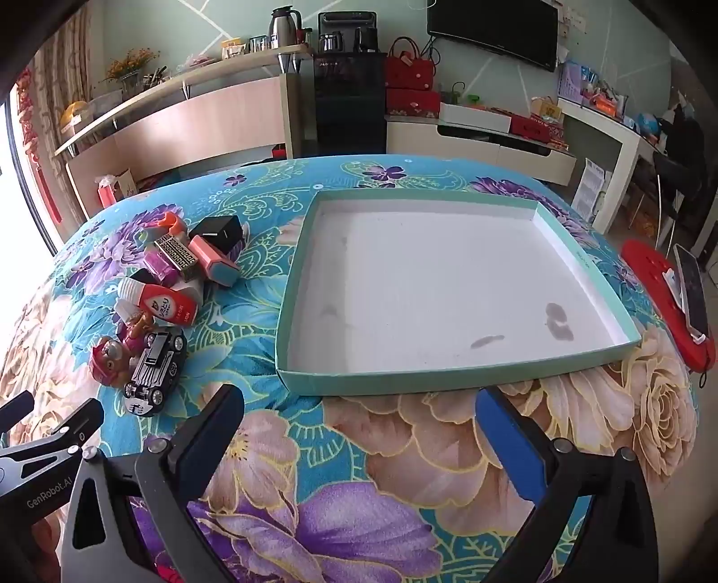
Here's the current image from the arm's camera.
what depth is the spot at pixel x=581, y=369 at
approximately 6.2 inches
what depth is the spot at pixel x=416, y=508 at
approximately 4.6 inches
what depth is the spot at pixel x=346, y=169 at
approximately 15.7 inches
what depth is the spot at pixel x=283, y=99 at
approximately 29.7 inches
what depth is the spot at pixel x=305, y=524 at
approximately 4.4 inches
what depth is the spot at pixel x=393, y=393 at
approximately 6.3 inches
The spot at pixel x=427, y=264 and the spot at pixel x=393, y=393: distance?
approximately 5.1 inches
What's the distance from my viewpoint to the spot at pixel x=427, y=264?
approximately 9.6 inches
